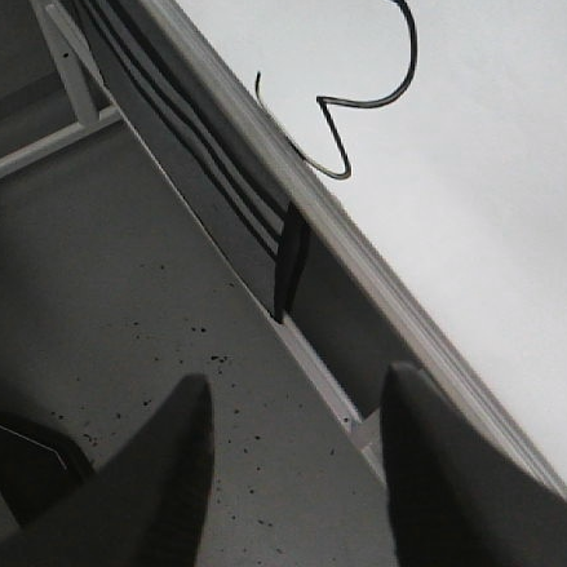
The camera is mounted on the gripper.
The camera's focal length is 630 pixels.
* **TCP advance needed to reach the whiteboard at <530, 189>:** 0.151 meters.
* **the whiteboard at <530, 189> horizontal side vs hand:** Right.
